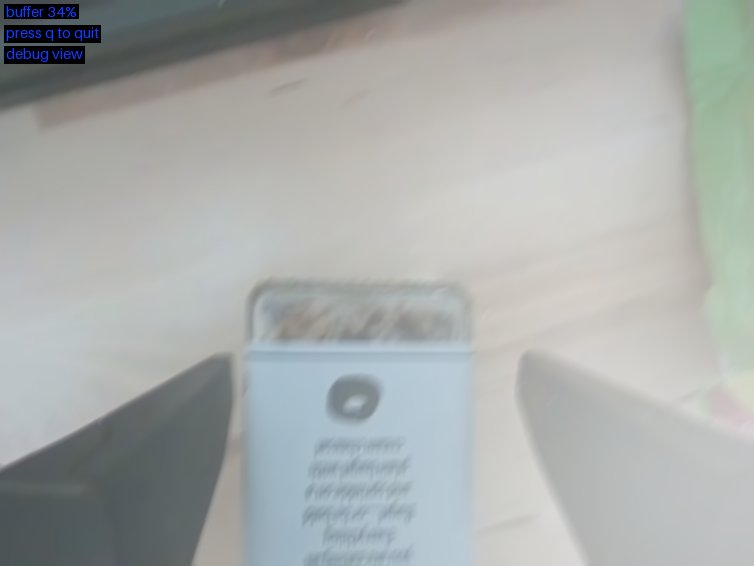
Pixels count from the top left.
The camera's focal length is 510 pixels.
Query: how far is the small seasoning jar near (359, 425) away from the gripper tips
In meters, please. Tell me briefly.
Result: The small seasoning jar near (359, 425) is 0.030 m away.
